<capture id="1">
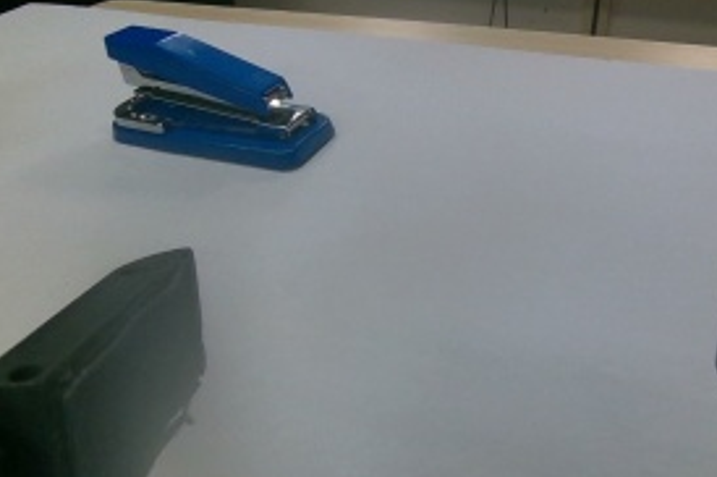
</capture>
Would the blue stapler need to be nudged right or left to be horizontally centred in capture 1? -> Right
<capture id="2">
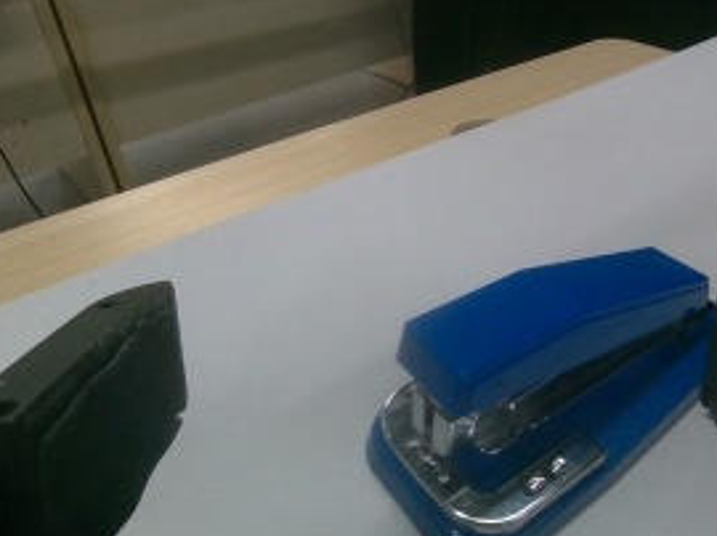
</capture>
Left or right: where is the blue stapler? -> Right
